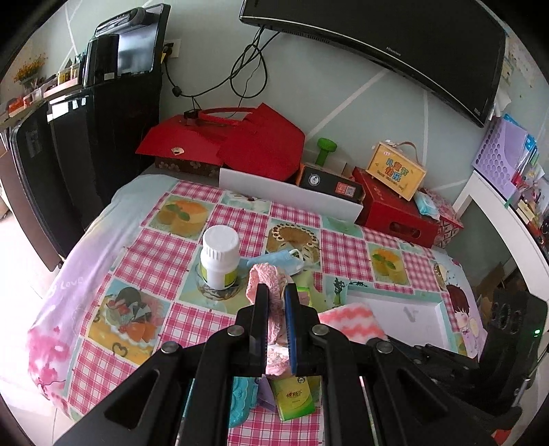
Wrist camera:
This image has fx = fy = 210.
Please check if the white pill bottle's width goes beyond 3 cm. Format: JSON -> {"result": true}
